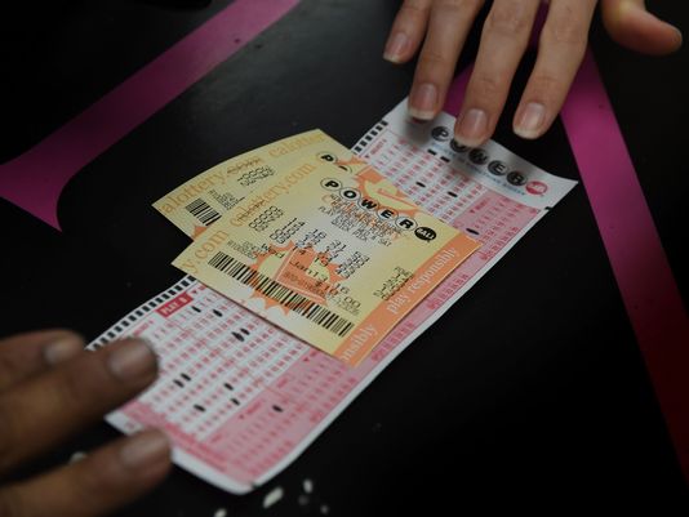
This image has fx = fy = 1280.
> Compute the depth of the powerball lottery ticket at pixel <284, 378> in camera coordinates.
About 46.1 centimetres.
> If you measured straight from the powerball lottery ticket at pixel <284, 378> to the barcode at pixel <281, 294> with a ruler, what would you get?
About 3.7 centimetres.
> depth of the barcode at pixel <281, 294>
About 48.3 centimetres.
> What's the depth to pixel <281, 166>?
About 53.0 centimetres.
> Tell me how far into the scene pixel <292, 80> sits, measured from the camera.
About 57.3 centimetres.
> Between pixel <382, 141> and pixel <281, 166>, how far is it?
About 4.6 centimetres.
